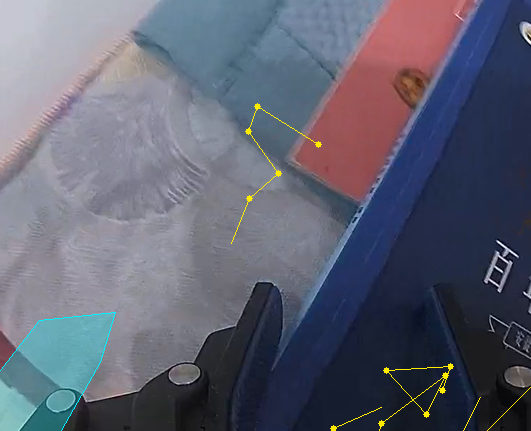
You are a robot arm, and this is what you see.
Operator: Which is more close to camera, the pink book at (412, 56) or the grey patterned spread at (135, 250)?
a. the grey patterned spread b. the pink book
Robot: a
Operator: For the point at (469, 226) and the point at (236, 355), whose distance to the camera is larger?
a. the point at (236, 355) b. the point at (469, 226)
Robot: b
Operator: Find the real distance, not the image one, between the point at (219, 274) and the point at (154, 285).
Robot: 1.9 centimeters
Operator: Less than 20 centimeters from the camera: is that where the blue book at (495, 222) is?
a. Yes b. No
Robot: a
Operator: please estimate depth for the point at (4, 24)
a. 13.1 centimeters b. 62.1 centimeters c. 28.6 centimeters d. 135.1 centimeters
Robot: a
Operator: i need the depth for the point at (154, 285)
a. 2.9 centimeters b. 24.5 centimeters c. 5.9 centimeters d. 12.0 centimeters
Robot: d
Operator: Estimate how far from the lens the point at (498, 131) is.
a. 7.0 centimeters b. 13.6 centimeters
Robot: b
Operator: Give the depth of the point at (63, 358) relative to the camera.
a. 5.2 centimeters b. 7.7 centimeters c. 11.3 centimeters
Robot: c
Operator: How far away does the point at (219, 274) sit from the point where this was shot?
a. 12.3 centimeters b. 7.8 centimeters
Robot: a
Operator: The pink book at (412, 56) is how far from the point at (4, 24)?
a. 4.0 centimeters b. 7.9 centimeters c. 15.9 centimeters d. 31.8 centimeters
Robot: c
